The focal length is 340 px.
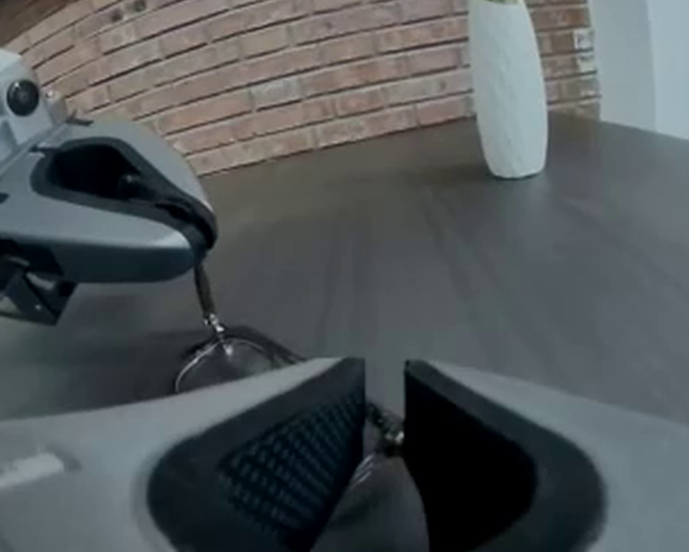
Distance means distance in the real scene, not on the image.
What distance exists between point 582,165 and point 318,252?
11.54 inches

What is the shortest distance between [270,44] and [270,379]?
0.781 metres

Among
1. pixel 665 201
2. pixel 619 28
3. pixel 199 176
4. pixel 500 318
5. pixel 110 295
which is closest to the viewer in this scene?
pixel 500 318

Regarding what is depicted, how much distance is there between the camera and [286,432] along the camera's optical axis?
7.4cm

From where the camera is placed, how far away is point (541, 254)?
0.674 ft

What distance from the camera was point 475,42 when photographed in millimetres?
268

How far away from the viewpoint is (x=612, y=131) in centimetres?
37.7

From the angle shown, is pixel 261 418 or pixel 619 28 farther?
pixel 619 28

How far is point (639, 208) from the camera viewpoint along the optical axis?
0.207 metres

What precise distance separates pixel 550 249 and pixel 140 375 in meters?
0.273

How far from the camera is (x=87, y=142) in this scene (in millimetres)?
144

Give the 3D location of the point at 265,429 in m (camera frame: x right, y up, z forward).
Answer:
(-0.016, -0.031, 0.069)

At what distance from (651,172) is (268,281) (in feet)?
1.207

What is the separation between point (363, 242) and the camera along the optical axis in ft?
0.947

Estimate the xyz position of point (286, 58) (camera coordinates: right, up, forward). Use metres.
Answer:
(-0.143, 0.474, 0.662)

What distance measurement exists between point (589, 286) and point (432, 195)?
8.11 inches

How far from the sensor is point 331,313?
219 millimetres

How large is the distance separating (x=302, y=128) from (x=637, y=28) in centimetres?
78.6

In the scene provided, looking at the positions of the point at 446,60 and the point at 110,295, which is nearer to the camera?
the point at 110,295

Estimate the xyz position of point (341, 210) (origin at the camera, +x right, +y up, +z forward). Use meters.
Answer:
(-0.004, 0.069, 0.367)

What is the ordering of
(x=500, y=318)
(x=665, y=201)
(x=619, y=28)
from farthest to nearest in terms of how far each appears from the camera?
(x=619, y=28), (x=665, y=201), (x=500, y=318)

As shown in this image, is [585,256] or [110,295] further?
[110,295]

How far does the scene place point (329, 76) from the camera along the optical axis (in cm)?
67.9
